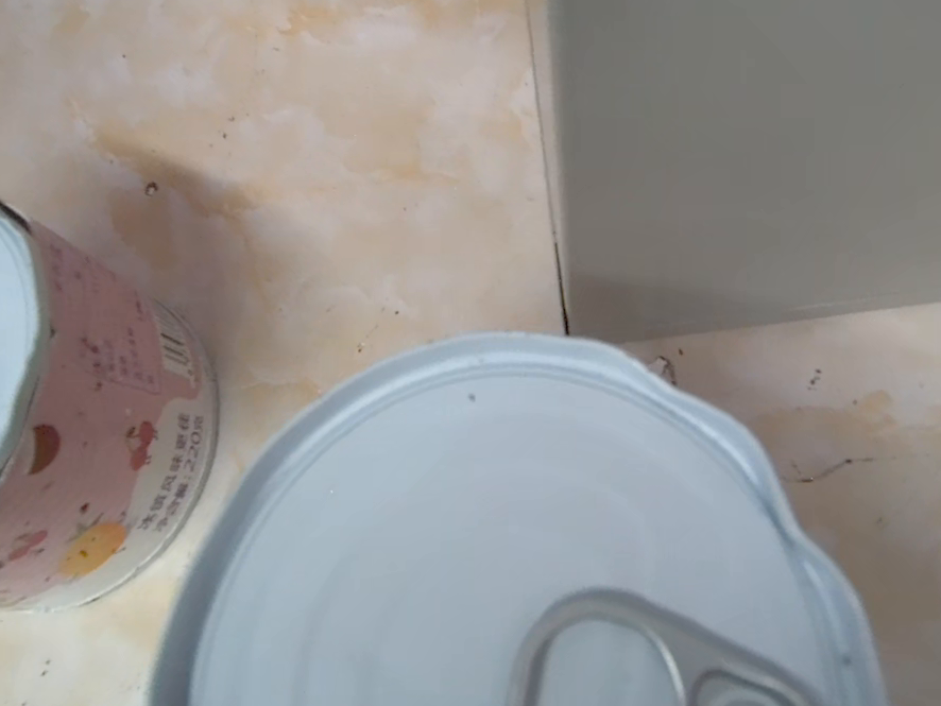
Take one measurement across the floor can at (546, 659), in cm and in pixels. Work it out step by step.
Physical span ≈ 7.4 cm
Endpoints: (159, 659), (876, 659)
Span in the image = 876 - 159 = 717 px
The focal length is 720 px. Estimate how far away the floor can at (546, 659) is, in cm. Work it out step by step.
Depth = focal length · physical span / span in the image = 720 · 7.4 / 717 = 7.4 cm
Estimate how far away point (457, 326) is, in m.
0.18
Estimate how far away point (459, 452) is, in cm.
8.4
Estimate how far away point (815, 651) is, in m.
0.07
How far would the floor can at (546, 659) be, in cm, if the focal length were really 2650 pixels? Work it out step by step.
Depth = focal length · physical span / span in the image = 2650 · 7.4 / 717 = 27.4 cm
